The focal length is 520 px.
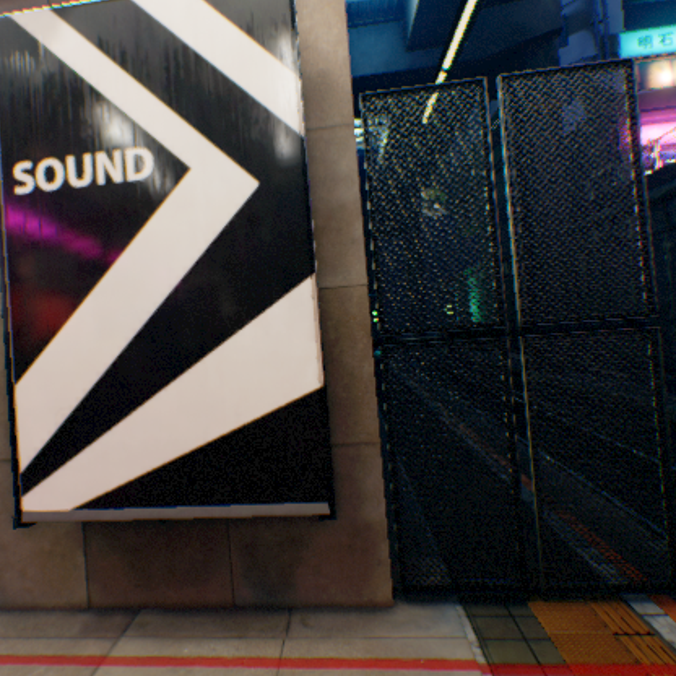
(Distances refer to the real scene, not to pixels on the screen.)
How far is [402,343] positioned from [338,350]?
2.27ft

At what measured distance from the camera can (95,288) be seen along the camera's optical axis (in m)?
4.10

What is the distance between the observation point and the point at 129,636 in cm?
458

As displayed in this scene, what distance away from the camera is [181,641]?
4.51 metres

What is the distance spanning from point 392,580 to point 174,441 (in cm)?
283

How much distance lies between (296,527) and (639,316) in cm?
371

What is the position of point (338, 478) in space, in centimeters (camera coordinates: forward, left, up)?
(502, 3, -132)

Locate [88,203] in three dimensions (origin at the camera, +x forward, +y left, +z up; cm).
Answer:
(408, 210, 113)

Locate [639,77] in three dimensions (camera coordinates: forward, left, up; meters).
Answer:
(27.63, -14.78, 13.10)

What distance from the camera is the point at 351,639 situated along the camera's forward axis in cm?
454

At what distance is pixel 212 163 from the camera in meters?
4.07

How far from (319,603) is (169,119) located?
4573 mm

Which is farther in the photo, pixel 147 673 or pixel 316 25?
pixel 316 25

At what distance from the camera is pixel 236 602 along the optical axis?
5.06 meters

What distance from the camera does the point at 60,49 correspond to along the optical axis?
4041mm

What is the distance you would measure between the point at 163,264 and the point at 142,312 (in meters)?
0.44

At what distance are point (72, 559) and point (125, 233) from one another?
339 centimetres

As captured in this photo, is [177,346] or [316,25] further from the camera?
[316,25]

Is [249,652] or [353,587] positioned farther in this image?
[353,587]

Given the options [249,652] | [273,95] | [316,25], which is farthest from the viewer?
[316,25]

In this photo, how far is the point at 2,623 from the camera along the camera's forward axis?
15.7ft

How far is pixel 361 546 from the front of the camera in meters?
5.03

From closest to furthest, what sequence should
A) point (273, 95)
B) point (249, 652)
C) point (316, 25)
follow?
point (273, 95)
point (249, 652)
point (316, 25)
